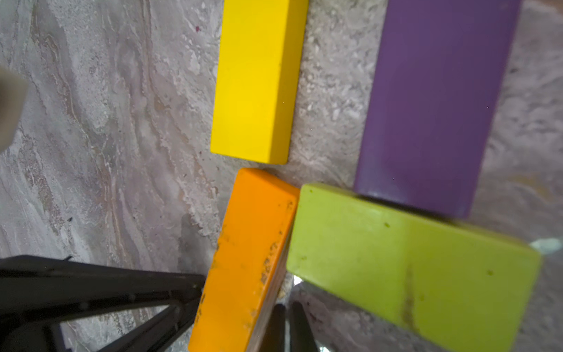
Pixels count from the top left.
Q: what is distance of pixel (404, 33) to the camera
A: about 6.3 cm
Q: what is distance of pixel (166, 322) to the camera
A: about 10.7 cm
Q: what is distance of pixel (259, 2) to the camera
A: about 8.5 cm
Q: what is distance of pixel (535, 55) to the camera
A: about 6.1 cm
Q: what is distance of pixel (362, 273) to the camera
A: about 6.9 cm
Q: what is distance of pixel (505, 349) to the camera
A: about 5.4 cm
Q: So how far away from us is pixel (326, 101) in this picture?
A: about 8.9 cm
